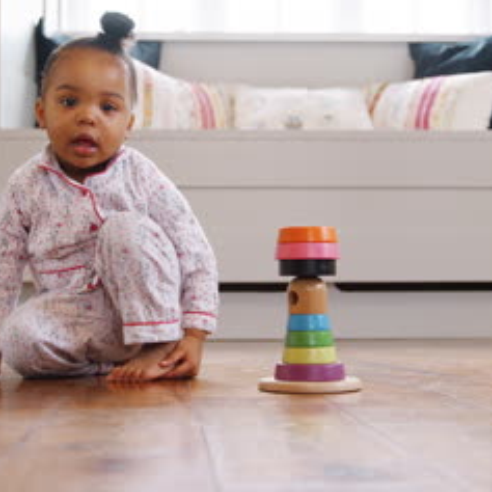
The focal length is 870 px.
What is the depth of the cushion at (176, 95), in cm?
248.0
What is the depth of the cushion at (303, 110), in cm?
256.8
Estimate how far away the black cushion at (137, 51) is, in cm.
269.1
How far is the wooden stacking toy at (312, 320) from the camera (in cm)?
100.4
